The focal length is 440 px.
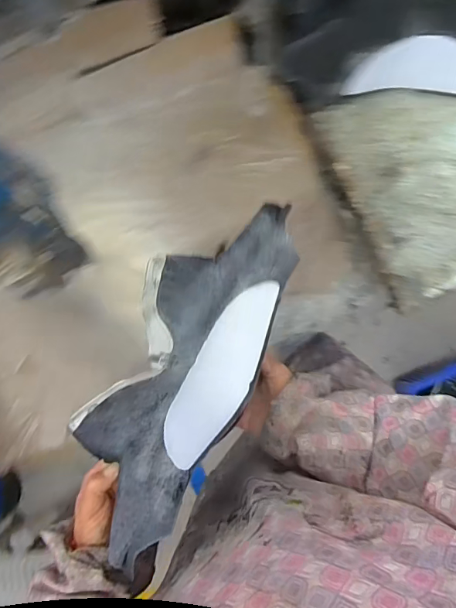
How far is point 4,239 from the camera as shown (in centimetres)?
30.6

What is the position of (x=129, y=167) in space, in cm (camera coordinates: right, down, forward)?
(-15.4, -21.4, 69.7)

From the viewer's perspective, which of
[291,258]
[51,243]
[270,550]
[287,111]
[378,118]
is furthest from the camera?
[287,111]

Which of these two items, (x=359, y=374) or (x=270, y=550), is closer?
(x=270, y=550)

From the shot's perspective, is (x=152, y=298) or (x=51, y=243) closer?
(x=51, y=243)

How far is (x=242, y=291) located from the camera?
0.46 meters

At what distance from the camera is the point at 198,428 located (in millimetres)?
408

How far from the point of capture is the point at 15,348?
718 mm

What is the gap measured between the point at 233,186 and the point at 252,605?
1.870 feet

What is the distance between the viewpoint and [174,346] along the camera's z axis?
489 millimetres

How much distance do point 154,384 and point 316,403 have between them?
16.8 cm

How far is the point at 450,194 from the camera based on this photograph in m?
0.60

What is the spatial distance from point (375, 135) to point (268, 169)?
16.1cm

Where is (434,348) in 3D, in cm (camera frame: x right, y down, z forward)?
(59.3, 12.8, 127.6)

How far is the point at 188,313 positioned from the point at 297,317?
0.24 m

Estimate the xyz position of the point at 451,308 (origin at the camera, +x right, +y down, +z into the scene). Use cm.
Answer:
(62.5, 1.2, 124.2)

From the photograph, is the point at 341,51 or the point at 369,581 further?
the point at 341,51

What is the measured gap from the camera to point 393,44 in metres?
0.53

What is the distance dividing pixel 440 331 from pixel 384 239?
786 millimetres

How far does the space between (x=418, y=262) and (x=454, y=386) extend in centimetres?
68.4

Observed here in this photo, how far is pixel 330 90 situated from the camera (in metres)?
0.54

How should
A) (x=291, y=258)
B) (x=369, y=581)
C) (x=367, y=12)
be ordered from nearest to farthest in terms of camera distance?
(x=369, y=581) < (x=291, y=258) < (x=367, y=12)

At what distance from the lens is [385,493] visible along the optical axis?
0.40 meters
